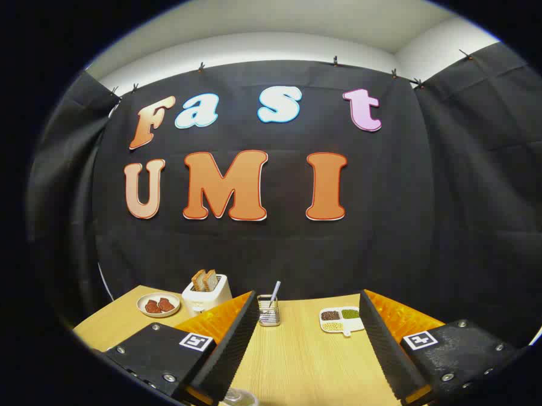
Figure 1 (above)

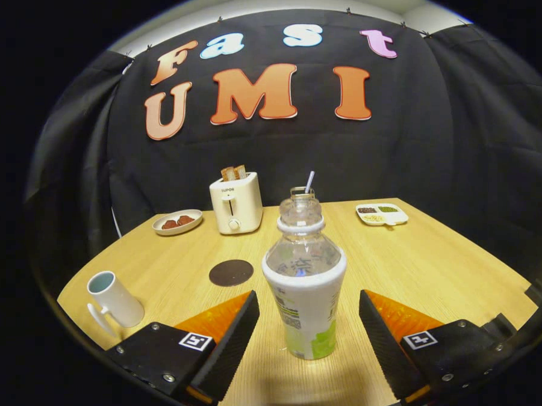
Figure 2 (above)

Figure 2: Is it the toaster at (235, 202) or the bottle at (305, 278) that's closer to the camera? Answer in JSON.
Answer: {"value": "bottle"}
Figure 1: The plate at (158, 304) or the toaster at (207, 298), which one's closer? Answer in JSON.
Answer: {"value": "toaster"}
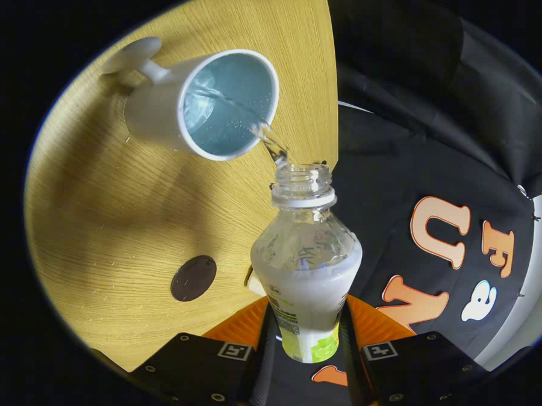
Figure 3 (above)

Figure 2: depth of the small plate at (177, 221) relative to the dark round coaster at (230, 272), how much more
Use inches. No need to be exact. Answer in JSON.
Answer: {"value_in": 12}
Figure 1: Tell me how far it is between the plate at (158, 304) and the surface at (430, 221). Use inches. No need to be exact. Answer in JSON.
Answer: {"value_in": 51}
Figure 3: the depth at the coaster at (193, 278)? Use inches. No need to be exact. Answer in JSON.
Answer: {"value_in": 11}
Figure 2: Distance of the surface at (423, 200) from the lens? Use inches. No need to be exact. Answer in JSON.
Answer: {"value_in": 29}
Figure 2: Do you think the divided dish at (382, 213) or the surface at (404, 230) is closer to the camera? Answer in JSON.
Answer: {"value": "surface at (404, 230)"}
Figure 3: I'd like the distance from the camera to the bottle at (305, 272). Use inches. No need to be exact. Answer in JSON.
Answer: {"value_in": 3}
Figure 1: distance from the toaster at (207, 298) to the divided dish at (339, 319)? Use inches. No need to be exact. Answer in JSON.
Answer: {"value_in": 17}
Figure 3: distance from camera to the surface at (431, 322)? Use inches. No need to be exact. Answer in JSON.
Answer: {"value_in": 16}
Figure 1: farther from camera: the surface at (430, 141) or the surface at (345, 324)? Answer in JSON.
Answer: {"value": "surface at (430, 141)"}
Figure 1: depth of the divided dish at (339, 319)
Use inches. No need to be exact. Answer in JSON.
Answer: {"value_in": 20}
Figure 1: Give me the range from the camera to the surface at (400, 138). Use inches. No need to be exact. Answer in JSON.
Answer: {"value_in": 30}
